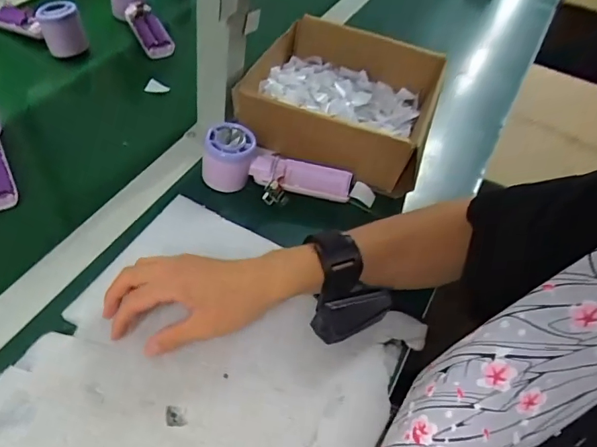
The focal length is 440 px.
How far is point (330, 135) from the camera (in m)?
0.51
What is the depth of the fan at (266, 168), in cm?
47.6
